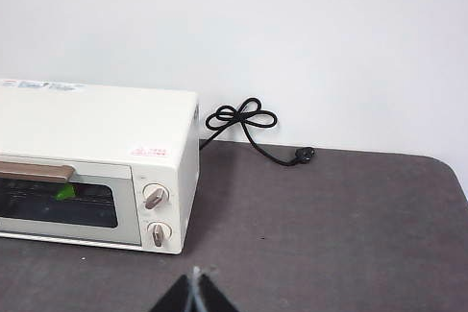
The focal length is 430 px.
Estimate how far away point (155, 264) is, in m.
0.705
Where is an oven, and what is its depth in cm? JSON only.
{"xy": [73, 116], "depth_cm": 65.5}
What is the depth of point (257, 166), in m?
0.903
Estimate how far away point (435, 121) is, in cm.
87.5
